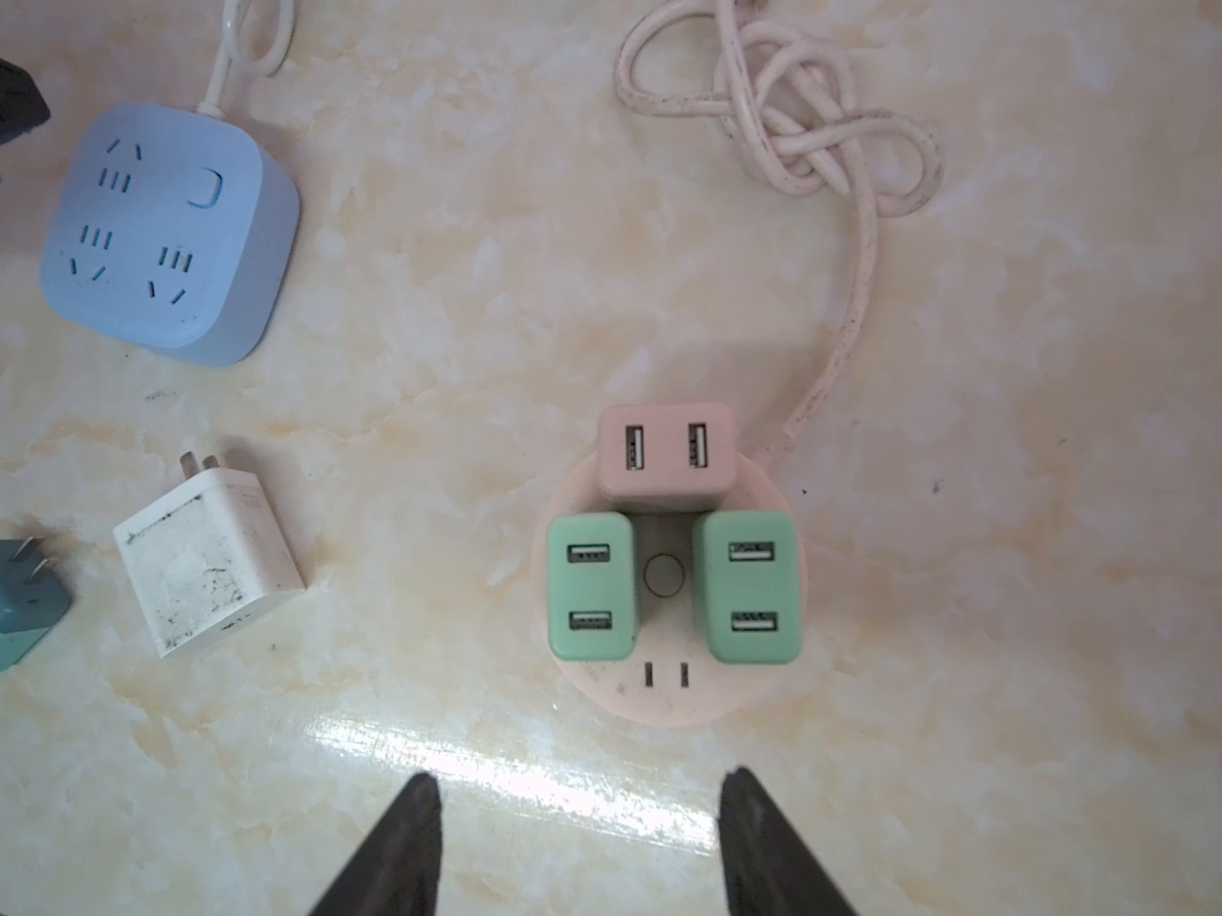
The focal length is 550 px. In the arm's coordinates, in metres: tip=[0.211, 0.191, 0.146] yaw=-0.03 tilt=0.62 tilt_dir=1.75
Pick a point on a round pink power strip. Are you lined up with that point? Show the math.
Round pink power strip: pixel (660, 701)
Going straight down, the gripper lands at: (619, 685)
Error right in the image ≈ 0.015 m
Error up in the image ≈ -0.005 m
Image right, in the arm's axes = (cos(yaw), sin(yaw)) = (cos(-0.03), sin(-0.03)) = (1.000, -0.030)
Image up, in the arm's axes = (-sin(yaw), cos(yaw)) = (0.030, 1.000)
Move = error right * image right + error up * image up = 0.015 * (1.000, -0.030) + (-0.005) * (0.030, 1.000) = (0.015, -0.005) m
Goal = tip + move = (0.211, 0.191) + (0.015, -0.005) = (0.226, 0.186) m
Distance to move = sqrt(0.015^2 + (-0.005)^2) = 0.016 m
Lined up (within 0.02 m)? 0.016 < 0.02, so yes
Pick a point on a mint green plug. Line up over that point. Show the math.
Mint green plug: pixel (590, 584)
Going straight down, the gripper lands at: (619, 685)
Error right in the image ≈ -0.005 m
Error up in the image ≈ 0.035 m
Image right, in the arm's axes = (cos(yaw), sin(yaw)) = (cos(-0.03), sin(-0.03)) = (1.000, -0.030)
Image up, in the arm's axes = (-sin(yaw), cos(yaw)) = (0.030, 1.000)
Move = error right * image right + error up * image up = -0.005 * (1.000, -0.030) + 0.035 * (0.030, 1.000) = (-0.004, 0.035) m
Goal = tip + move = (0.211, 0.191) + (-0.004, 0.035) = (0.207, 0.226) m
Distance to move = sqrt((-0.004)^2 + 0.035^2) = 0.035 m
Already lined up (within 0.02 m)? 0.035 >= 0.02, so no
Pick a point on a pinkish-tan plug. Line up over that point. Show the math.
Pinkish-tan plug: pixel (668, 448)
Going straight down, the gripper lands at: (619, 685)
Error right in the image ≈ 0.018 m
Error up in the image ≈ 0.072 m
Image right, in the arm's axes = (cos(yaw), sin(yaw)) = (cos(-0.03), sin(-0.03)) = (1.000, -0.030)
Image up, in the arm's axes = (-sin(yaw), cos(yaw)) = (0.030, 1.000)
Move = error right * image right + error up * image up = 0.018 * (1.000, -0.030) + 0.072 * (0.030, 1.000) = (0.020, 0.071) m
Goal = tip + move = (0.211, 0.191) + (0.020, 0.071) = (0.231, 0.262) m
Distance to move = sqrt(0.020^2 + 0.071^2) = 0.074 m
Already lined up (within 0.02 m)? 0.074 >= 0.02, so no
